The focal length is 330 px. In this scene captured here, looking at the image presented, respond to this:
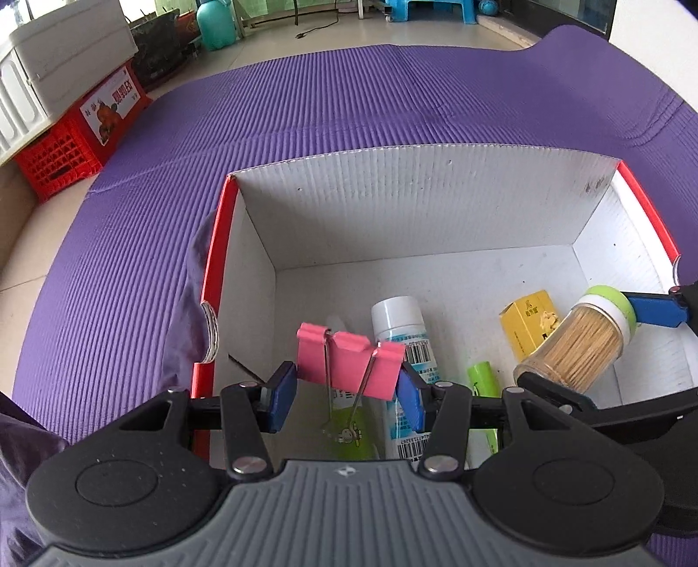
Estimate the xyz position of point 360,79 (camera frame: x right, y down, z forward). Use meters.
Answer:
(0.029, -0.388, 0.513)

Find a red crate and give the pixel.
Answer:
(79, 134)

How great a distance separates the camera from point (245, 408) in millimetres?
84

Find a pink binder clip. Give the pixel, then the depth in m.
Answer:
(349, 363), 0.138 m

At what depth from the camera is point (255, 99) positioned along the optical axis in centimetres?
51.0

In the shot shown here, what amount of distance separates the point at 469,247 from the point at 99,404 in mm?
360

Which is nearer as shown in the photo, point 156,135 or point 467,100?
point 467,100

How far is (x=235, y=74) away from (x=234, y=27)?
56.7cm

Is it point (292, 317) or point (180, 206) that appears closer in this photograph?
point (292, 317)

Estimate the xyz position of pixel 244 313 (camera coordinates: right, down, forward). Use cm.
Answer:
(-5.7, 1.3, 17.8)

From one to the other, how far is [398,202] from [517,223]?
4.01 inches

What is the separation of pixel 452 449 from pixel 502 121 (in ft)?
1.632

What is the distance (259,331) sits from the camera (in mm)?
202

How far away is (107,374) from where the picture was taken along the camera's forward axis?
0.806 ft

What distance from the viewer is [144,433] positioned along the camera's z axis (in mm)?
63

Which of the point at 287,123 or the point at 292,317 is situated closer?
the point at 292,317

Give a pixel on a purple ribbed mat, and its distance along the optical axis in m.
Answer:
(305, 109), 0.459 m

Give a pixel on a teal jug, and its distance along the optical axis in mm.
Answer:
(216,24), 820 mm

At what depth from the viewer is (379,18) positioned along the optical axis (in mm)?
898

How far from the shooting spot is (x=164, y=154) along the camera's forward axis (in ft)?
1.466

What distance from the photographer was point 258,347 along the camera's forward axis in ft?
0.643
